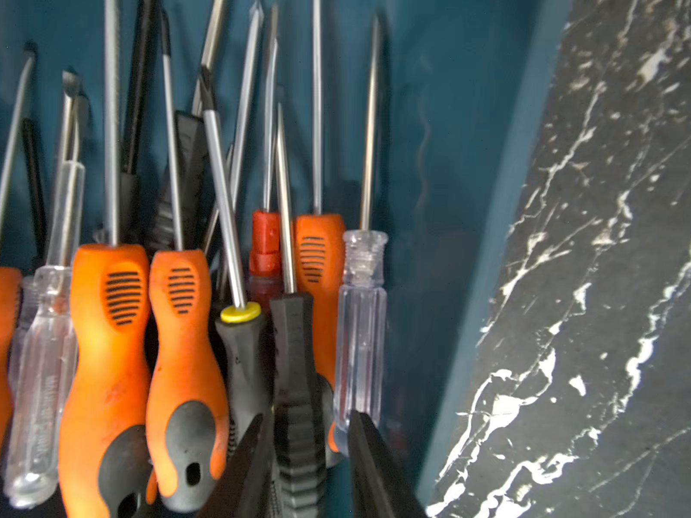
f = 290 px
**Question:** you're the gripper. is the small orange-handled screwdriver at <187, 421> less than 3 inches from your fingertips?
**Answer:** Yes

